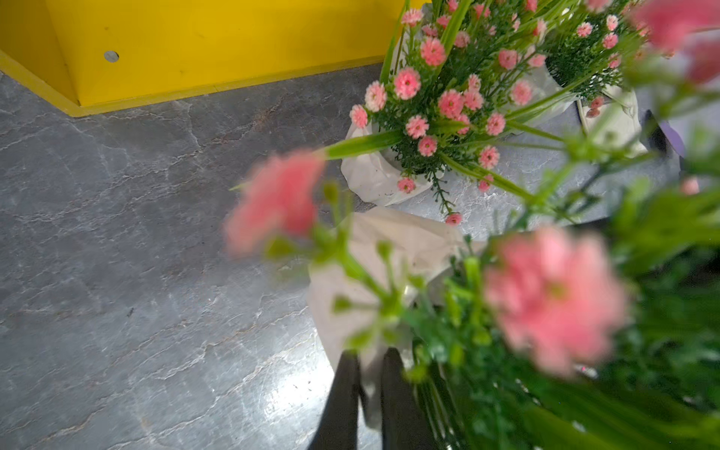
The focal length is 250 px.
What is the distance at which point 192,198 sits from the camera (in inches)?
8.94

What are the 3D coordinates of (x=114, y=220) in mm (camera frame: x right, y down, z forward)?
(-206, -1, 209)

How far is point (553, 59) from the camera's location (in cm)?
24.8

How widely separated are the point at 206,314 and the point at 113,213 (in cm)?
10.9

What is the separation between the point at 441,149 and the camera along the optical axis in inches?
5.67

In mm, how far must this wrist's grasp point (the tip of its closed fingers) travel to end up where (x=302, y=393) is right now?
178

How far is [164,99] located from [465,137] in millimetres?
260

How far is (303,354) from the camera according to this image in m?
0.24

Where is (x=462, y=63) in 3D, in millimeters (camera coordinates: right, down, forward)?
(53, -79, 134)

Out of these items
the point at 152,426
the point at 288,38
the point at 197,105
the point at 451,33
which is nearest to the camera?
the point at 451,33

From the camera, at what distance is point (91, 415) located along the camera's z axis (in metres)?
0.19

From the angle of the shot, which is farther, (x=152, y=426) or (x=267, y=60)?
(x=267, y=60)

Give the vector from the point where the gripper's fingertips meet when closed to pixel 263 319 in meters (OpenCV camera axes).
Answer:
(-0.091, 0.033, 0.136)

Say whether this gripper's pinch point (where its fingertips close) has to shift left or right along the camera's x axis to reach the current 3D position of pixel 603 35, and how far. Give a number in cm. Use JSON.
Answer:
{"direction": "right", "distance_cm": 20.1}

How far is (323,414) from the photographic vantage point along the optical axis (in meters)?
0.06

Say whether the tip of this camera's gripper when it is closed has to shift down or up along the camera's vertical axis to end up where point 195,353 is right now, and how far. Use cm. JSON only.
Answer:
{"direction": "down", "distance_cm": 5.4}

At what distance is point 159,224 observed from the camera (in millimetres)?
218

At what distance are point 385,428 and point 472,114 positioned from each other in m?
0.13

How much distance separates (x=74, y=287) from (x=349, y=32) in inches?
13.23

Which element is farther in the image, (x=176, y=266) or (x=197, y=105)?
(x=197, y=105)

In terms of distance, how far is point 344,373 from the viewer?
0.258 feet

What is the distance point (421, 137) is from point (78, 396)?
30.2 centimetres

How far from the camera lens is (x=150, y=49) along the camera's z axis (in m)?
0.22

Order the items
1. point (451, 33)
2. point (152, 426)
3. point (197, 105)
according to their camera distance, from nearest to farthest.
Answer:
point (451, 33) < point (152, 426) < point (197, 105)

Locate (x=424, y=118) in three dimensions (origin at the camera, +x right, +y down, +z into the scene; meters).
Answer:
(0.031, -0.048, 0.126)

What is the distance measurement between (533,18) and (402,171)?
0.345 ft

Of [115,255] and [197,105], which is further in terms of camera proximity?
[197,105]
